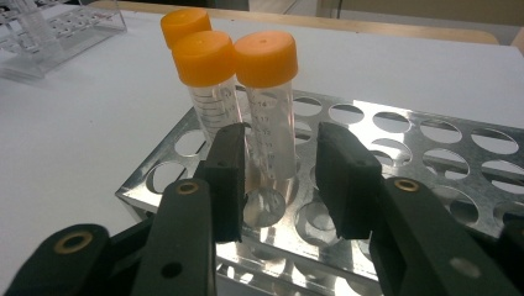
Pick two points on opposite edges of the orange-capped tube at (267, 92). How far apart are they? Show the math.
Physical span ≈ 5.6 cm
Edge pixels: (265, 31), (272, 178)
Span in the image = sqrt((272 - 265)^2 + (178 - 31)^2) = 147 px
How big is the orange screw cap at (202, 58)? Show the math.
Physical span ≈ 2.0 cm
Edge pixels: (175, 66), (234, 51)
Span in the image = sqrt((234 - 175)^2 + (66 - 51)^2) = 61 px
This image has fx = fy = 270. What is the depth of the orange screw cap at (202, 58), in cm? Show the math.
Depth = focal length * physical span / span in the image = 270 * 2.0 / 61 = 8.9 cm
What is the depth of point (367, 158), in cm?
7.8
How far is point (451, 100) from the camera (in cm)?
26.8
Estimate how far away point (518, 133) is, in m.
0.131
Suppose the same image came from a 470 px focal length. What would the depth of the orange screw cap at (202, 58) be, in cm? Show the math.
Depth = focal length * physical span / span in the image = 470 * 2.0 / 61 = 15.4 cm
